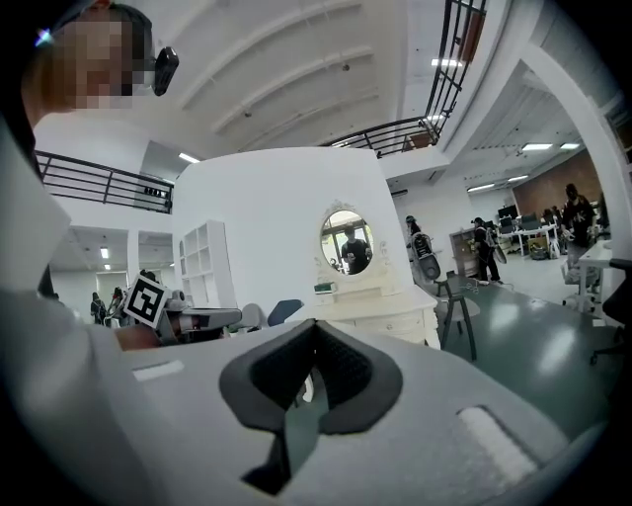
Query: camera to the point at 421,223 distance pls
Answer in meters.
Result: 3.18 m
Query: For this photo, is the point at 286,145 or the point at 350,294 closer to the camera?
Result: the point at 350,294
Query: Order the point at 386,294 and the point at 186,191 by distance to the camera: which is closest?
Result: the point at 386,294
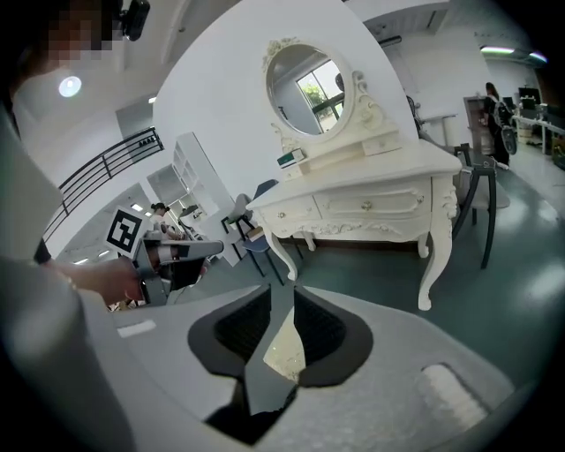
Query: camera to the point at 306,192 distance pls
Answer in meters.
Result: 0.50 m
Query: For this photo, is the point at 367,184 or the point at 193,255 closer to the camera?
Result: the point at 193,255
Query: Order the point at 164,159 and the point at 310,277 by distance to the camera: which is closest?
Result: the point at 310,277
